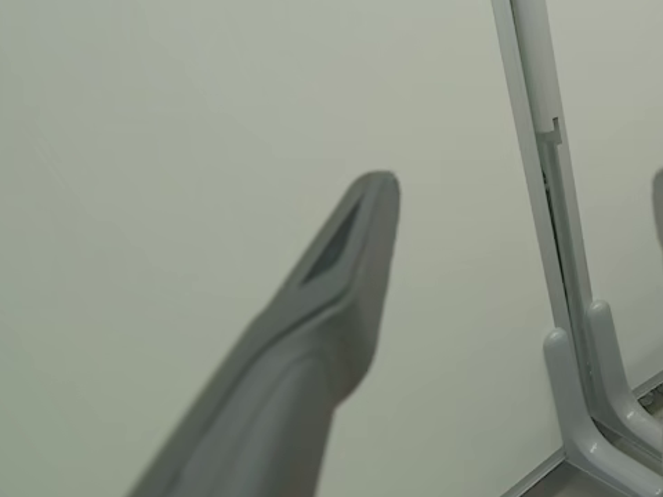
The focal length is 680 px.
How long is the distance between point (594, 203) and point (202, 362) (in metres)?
0.48

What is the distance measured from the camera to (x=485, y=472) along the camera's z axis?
2.728 ft

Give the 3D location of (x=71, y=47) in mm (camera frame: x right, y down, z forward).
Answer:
(-193, -155, 568)

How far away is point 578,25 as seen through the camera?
74.1 cm

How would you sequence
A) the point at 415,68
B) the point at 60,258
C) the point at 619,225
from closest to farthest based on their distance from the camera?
the point at 60,258, the point at 415,68, the point at 619,225

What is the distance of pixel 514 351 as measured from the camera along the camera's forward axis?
0.81 meters

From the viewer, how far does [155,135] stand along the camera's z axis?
1.987 ft

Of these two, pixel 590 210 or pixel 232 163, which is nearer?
pixel 232 163

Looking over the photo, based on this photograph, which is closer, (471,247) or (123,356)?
(123,356)

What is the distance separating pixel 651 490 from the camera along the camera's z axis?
77.7 cm

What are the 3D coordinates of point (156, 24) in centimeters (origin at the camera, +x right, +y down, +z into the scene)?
(-13.9, -18.2, 58.5)

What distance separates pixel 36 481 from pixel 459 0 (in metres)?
0.56

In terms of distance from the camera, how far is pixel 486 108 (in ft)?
2.37

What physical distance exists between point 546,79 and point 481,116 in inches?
4.05

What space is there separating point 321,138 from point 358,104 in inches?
1.95

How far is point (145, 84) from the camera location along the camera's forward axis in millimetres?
593

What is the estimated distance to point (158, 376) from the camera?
653 mm

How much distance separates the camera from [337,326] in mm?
88

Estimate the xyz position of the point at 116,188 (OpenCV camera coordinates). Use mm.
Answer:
(-164, -51, 605)

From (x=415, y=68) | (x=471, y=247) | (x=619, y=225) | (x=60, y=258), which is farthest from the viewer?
(x=619, y=225)

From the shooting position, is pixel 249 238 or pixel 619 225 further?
pixel 619 225

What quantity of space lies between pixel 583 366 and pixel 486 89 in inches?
16.27

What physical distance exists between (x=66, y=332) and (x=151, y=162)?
0.14 meters
